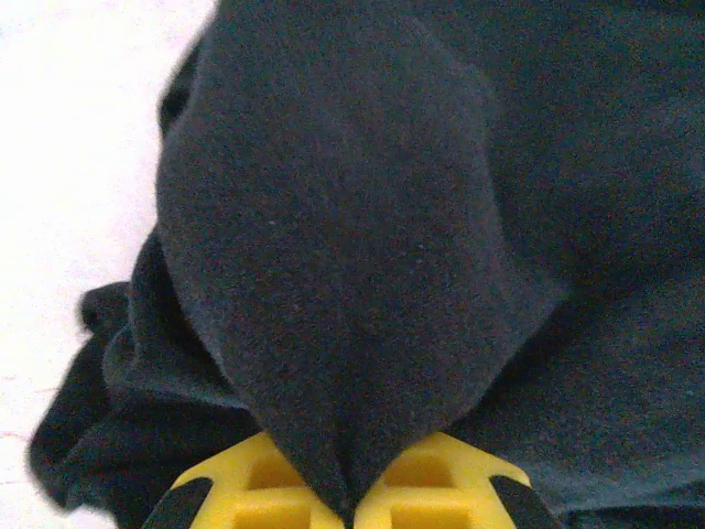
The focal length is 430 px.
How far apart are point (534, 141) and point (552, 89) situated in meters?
0.017

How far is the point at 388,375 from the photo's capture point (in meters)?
0.088

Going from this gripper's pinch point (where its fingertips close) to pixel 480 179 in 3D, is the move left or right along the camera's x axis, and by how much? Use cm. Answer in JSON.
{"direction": "right", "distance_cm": 3.5}

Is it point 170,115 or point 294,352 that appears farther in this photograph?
point 170,115

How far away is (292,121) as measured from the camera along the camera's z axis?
4.05 inches

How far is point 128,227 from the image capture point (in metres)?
0.133

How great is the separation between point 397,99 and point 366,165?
0.021m

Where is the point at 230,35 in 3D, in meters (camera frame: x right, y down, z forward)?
(-0.029, -0.058, 0.108)

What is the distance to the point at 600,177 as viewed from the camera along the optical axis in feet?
0.418

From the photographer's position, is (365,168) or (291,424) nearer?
(291,424)

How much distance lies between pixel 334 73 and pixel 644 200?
9.7cm

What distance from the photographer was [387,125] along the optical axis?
0.364 ft

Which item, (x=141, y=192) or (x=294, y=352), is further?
(x=141, y=192)

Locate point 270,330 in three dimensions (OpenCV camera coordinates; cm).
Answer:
(-1.5, 1.3, 8.6)

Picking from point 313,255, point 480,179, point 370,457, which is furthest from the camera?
point 480,179

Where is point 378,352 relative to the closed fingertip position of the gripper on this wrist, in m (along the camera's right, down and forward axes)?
(0.006, -0.017, -0.002)

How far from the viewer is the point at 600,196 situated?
12.7 cm

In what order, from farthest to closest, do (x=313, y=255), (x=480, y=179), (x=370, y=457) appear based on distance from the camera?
(x=480, y=179)
(x=313, y=255)
(x=370, y=457)

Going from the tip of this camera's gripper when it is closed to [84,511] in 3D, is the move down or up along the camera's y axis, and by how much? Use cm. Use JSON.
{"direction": "down", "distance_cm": 4.3}

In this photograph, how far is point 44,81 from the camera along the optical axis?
124 millimetres

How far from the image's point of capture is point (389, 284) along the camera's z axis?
0.098 metres

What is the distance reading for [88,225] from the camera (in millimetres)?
130

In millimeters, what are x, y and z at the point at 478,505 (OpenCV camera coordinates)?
(17, 31, 56)

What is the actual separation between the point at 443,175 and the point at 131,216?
9.4cm

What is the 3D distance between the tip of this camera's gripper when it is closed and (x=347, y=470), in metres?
0.029

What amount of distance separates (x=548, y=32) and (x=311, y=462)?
5.26 inches

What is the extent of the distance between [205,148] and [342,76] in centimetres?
4.0
